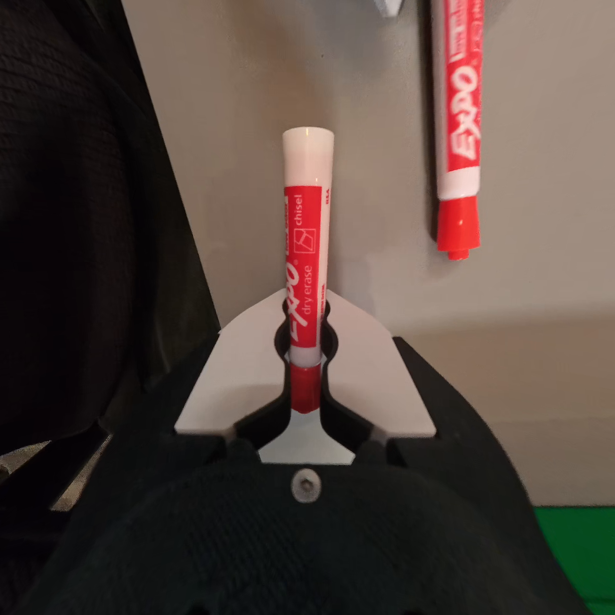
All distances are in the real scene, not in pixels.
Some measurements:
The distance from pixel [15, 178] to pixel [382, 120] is 18.4 centimeters.
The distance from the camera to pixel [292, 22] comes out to 11.6 centimeters.
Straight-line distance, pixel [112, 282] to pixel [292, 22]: 18.3 centimeters.
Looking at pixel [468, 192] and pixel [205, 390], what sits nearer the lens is pixel [205, 390].
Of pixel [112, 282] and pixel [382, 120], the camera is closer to pixel [382, 120].
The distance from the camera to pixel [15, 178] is 12.9 centimeters.
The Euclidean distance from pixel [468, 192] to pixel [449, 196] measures 0.7 centimeters.
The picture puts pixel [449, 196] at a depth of 11.8 centimeters.
